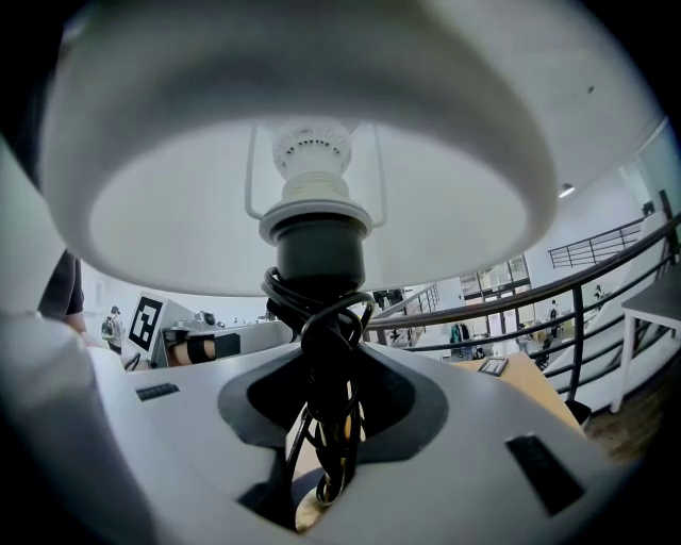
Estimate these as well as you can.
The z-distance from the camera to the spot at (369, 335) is 52.7 inches.
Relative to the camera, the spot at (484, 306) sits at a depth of 29.9 inches.
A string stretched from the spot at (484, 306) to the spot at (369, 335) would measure 35.9 inches.
